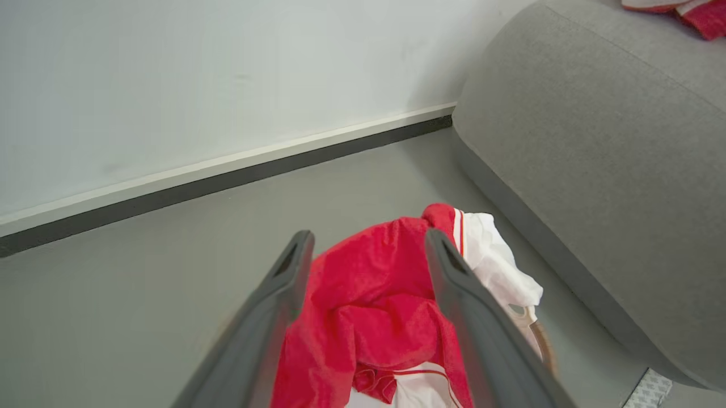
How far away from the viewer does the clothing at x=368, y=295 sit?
Roughly 31.1 cm.
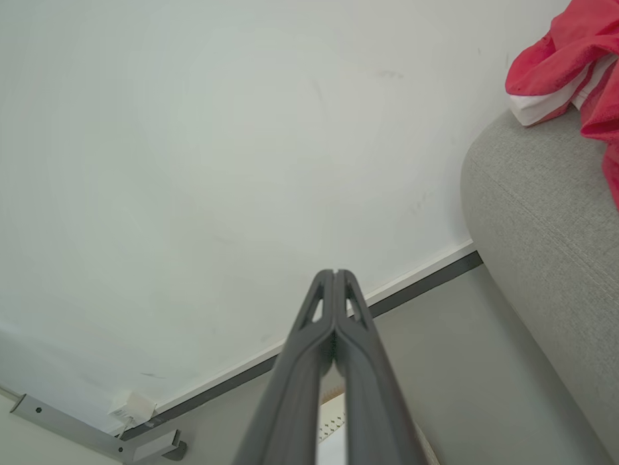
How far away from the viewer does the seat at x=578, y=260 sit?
Roughly 21.8 cm.
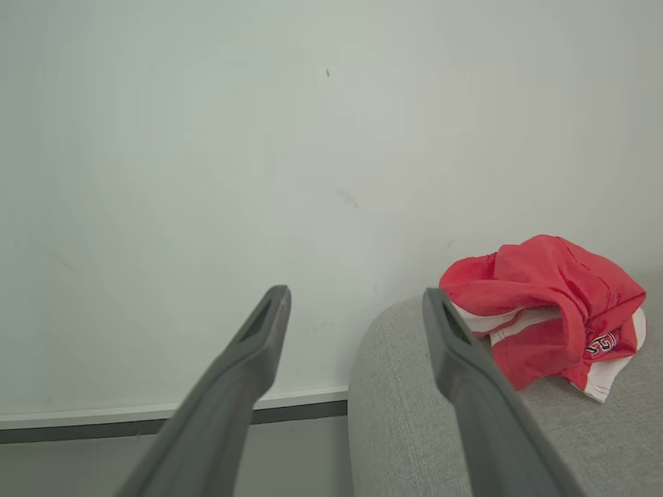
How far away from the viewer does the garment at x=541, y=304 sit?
Roughly 22.4 cm.
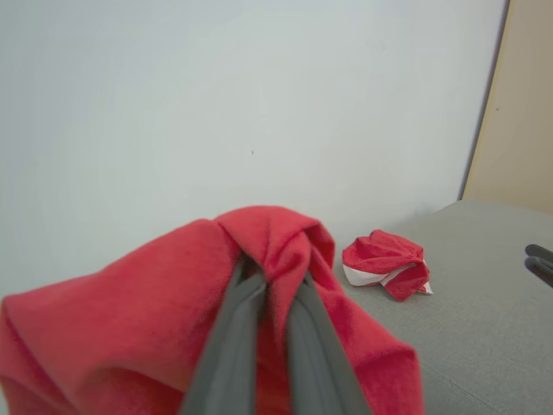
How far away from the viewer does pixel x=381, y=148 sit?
Roughly 94.1 cm.
